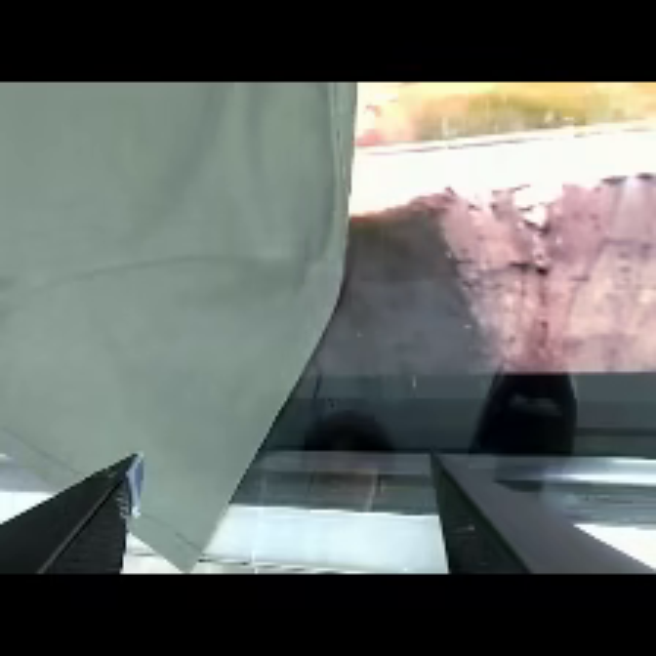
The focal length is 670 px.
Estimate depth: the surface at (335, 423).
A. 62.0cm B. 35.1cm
B
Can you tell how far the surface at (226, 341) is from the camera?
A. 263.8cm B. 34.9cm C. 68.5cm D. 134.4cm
B
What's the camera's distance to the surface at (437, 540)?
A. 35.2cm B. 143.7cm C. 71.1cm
A
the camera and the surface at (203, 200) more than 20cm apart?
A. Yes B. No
A
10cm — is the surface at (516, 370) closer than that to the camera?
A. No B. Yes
A
